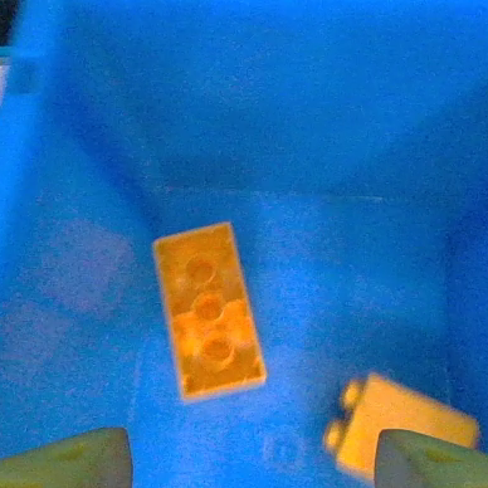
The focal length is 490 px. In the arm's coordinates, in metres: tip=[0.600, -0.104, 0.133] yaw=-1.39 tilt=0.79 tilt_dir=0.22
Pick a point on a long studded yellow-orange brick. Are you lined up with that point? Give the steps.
Long studded yellow-orange brick: at (208, 310)
Where the gripper would land if lowered straight down: (262, 445)
Offset right in the picture ≈ -0.019 m
Offset up in the picture ≈ 0.049 m
Picture right, in the arm's axes = (cos(yaw), sin(yaw)) = (cos(-1.39), sin(-1.39)) = (0.180, -0.984)
Picture up, in the arm's axes = (-sin(yaw), cos(yaw)) = (0.984, 0.180)
Move = offset right · picture right + offset up · picture up = -0.019 · (0.180, -0.984) + 0.049 · (0.984, 0.180) = (0.045, 0.028) m
New position = tip + move = (0.600, -0.104) + (0.045, 0.028) = (0.645, -0.076) m
Distance to move = √(0.045² + 0.028²) = 0.053 m
Lined up (within 0.02 m)? 0.053 ≥ 0.02, so no
